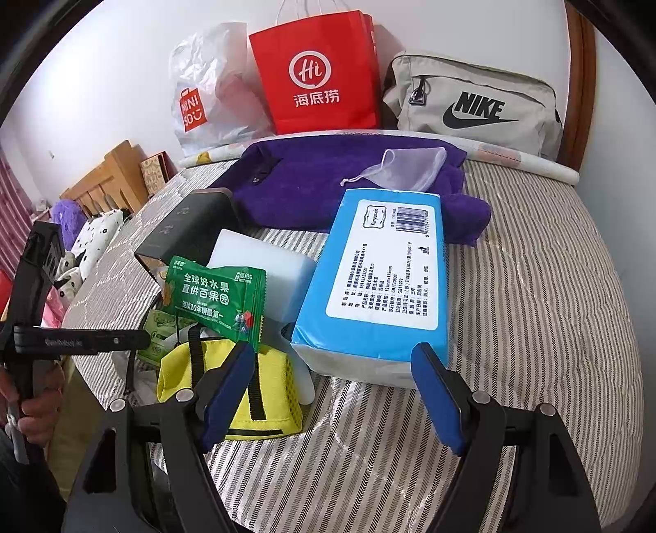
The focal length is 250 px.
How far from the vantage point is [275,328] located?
17.3 cm

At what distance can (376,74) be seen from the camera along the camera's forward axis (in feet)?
1.235

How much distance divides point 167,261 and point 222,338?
0.105 meters

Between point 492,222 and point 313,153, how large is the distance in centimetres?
30.8

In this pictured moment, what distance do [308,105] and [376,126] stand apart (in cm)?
14.6

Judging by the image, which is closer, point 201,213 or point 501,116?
point 201,213

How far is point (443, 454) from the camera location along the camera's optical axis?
13.0 cm

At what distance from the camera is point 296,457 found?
144 millimetres

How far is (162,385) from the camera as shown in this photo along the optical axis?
14.6 cm

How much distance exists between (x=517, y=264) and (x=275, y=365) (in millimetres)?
251

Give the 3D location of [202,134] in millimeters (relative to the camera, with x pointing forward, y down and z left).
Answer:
(450, -329, 297)

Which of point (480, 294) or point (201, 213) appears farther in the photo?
point (201, 213)

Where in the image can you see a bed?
(554, 295)

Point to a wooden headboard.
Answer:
(580, 82)

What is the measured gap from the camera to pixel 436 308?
135 millimetres

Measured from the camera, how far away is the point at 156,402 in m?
0.176

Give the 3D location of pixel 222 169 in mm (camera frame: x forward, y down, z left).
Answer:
(471, -237, 239)

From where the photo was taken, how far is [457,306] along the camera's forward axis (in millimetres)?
200

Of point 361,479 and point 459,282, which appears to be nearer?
point 361,479
